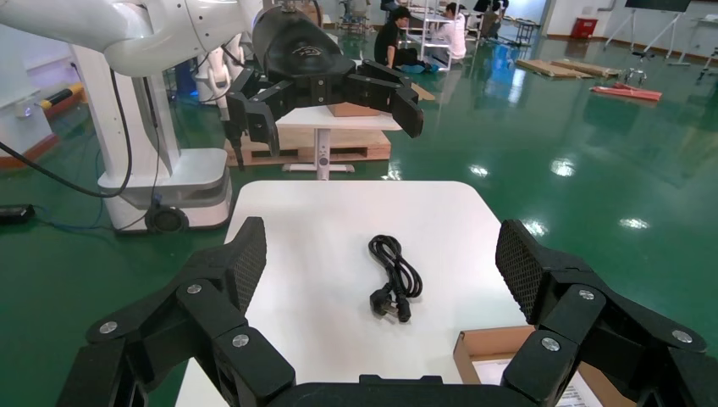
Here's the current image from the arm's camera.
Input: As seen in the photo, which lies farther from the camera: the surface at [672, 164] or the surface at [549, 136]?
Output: The surface at [549, 136].
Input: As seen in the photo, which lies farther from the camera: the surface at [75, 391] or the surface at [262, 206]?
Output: The surface at [262, 206].
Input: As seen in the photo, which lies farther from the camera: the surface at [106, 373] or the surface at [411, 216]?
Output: The surface at [411, 216].
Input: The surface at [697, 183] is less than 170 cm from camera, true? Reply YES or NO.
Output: NO.
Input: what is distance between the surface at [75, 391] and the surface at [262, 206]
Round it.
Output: 80 cm.
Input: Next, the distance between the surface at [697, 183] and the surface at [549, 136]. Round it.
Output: 106 cm.
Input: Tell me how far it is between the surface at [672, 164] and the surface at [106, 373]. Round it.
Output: 357 cm.
